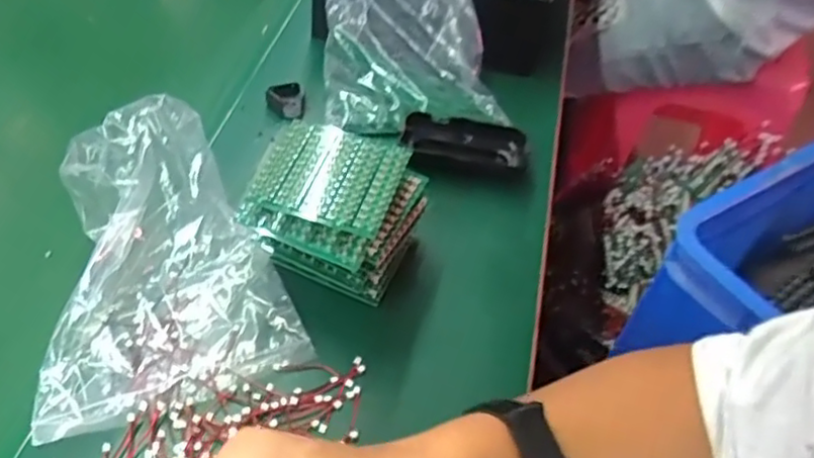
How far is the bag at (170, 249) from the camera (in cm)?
45.2
